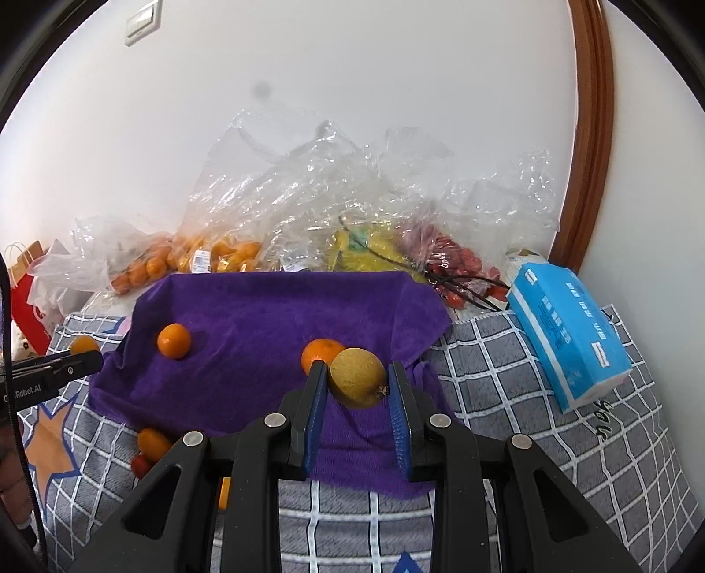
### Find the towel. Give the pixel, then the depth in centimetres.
(265, 317), 30.3 centimeters

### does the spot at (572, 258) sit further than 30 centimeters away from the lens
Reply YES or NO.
YES

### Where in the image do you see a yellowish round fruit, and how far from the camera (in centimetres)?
(357, 377), 10.9 centimeters

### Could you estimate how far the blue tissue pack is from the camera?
18.7 centimeters

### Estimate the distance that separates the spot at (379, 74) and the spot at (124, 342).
48.7 centimeters

